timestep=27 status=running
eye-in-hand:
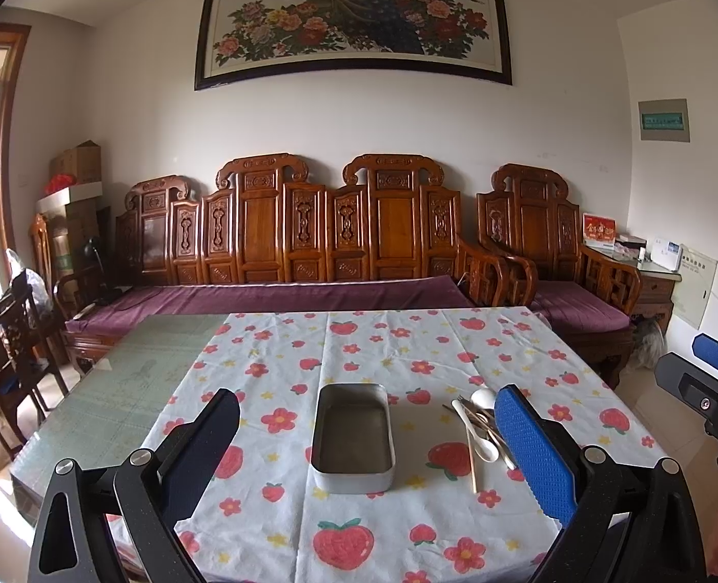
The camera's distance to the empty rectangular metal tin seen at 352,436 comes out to 0.51 meters.
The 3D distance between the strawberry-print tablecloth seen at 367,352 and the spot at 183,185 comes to 1.50 meters.
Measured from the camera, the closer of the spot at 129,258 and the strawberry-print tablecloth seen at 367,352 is the strawberry-print tablecloth seen at 367,352.
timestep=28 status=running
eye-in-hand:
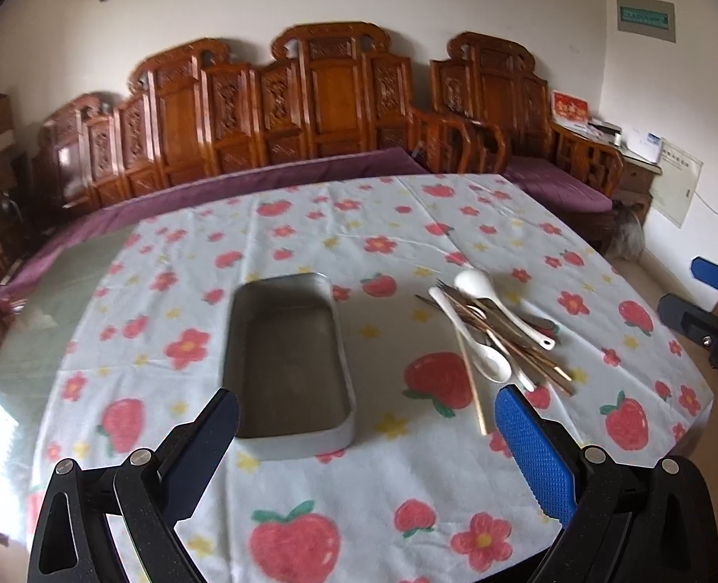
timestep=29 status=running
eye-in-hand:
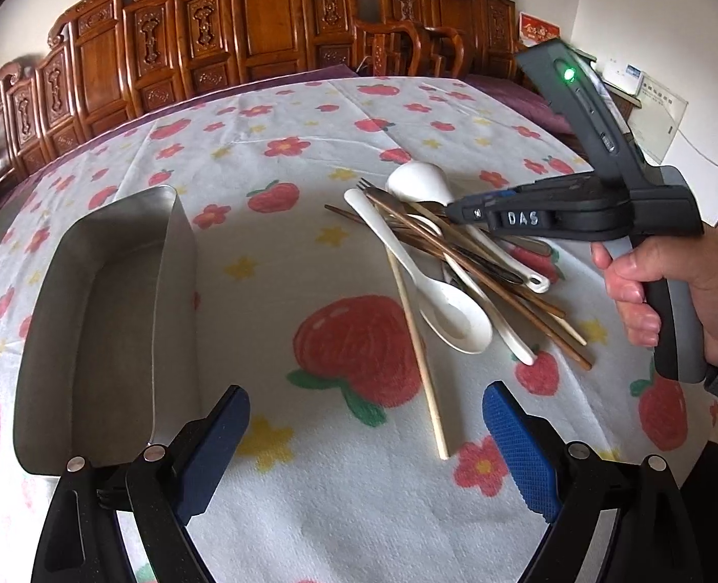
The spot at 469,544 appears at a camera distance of 0.11 meters.
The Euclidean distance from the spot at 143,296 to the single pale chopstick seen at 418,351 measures 0.21 meters.
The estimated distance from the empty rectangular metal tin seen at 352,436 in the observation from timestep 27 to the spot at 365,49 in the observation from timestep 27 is 1.76 meters.
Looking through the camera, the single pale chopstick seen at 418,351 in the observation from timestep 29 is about 0.18 meters away.
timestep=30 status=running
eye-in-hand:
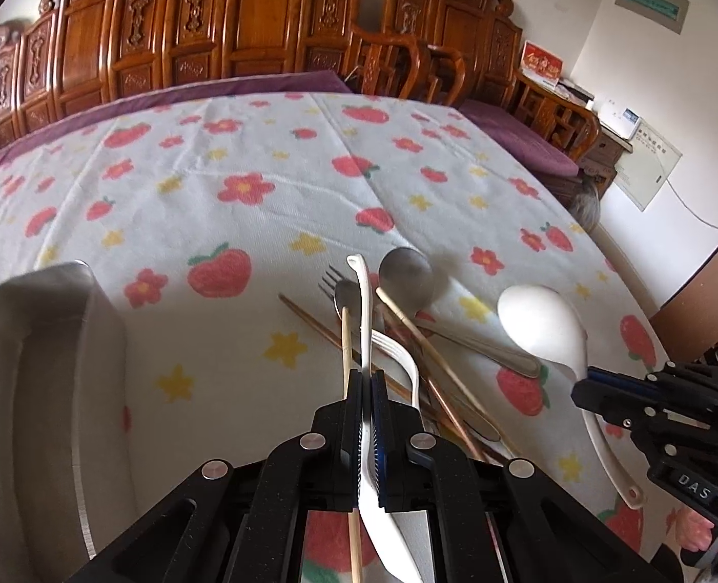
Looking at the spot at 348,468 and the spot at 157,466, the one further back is the spot at 157,466.
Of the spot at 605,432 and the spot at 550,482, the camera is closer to the spot at 550,482.
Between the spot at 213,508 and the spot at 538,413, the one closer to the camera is the spot at 213,508.
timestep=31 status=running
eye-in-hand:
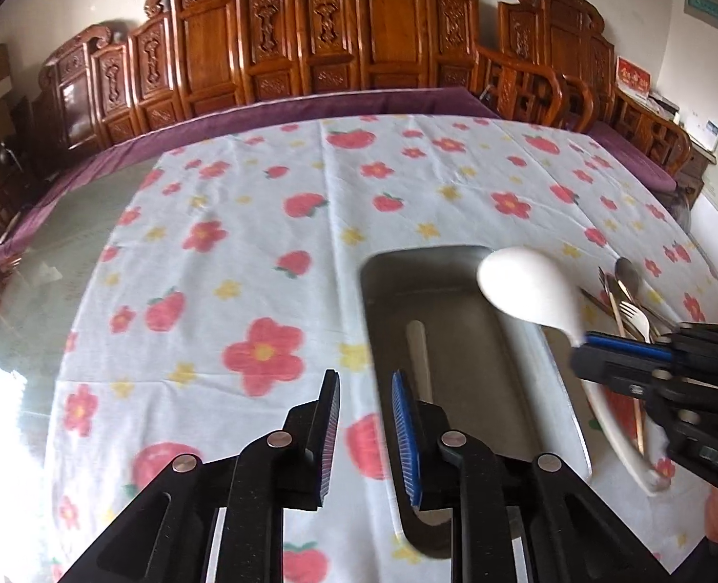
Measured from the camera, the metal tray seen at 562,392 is 0.16 meters away.
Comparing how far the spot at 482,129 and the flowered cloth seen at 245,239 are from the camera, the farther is the spot at 482,129.
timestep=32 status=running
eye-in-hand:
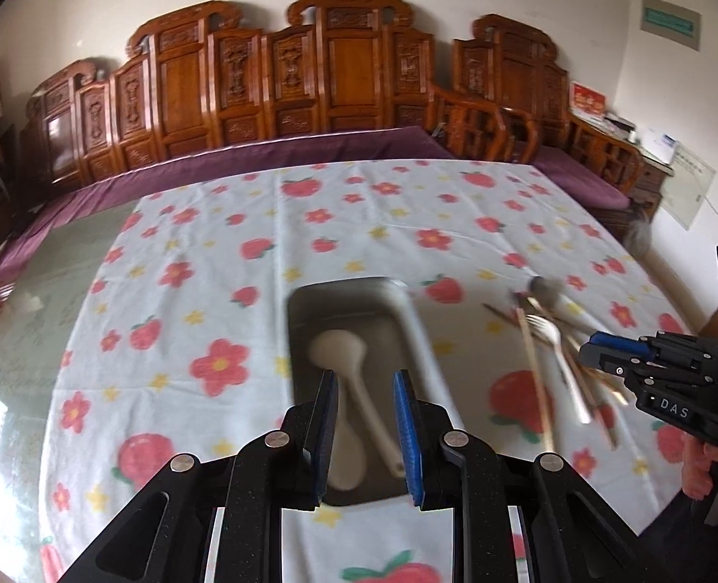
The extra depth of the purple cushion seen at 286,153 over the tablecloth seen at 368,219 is 0.50 meters.
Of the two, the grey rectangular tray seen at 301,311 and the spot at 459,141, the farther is the spot at 459,141.
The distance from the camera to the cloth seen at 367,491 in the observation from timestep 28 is 0.24 meters.
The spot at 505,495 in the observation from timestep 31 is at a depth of 0.06 meters.
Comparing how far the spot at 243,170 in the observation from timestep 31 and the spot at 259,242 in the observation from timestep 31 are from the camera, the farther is the spot at 243,170 in the observation from timestep 31.
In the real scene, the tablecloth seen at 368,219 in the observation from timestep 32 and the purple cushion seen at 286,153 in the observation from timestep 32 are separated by 0.67 meters, point to point.
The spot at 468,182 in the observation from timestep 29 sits 0.30 meters from the camera.
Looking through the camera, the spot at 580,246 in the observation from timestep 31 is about 0.32 meters away.
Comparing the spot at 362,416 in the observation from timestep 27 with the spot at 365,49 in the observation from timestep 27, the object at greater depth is the spot at 365,49 in the observation from timestep 27.
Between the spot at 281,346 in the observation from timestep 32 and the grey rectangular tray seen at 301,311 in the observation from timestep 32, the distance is 0.04 meters.
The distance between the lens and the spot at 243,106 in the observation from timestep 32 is 1.04 meters.
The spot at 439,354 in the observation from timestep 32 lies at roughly 0.32 meters from the camera.
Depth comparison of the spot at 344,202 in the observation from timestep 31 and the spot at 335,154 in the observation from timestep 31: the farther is the spot at 335,154 in the observation from timestep 31.
